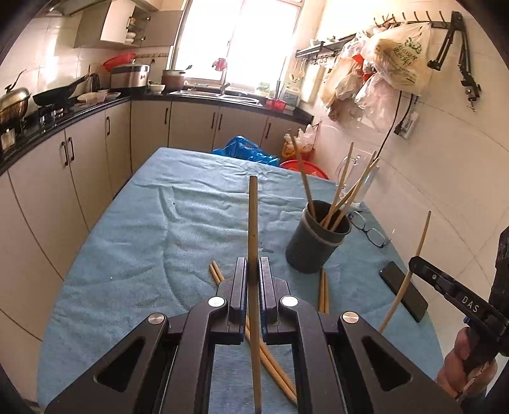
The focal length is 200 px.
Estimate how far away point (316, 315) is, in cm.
6.8
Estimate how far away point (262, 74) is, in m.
1.61
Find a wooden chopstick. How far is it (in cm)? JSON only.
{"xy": [407, 279], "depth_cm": 16.1}
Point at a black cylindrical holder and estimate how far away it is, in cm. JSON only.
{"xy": [311, 245], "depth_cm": 28.0}
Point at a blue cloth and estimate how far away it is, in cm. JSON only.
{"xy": [179, 214], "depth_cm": 34.8}
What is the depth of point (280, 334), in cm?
6.6
